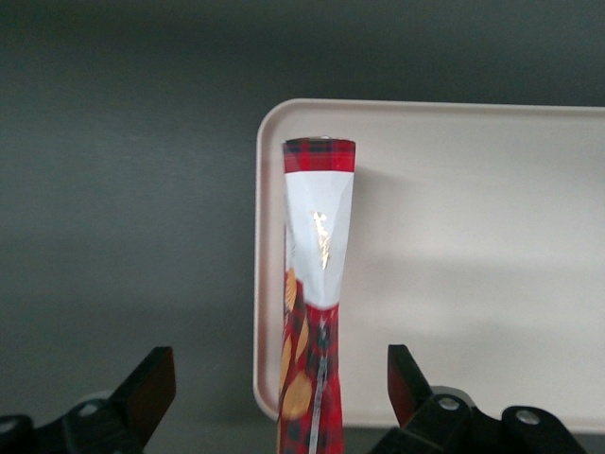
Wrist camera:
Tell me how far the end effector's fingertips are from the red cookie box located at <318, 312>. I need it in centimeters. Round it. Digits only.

4

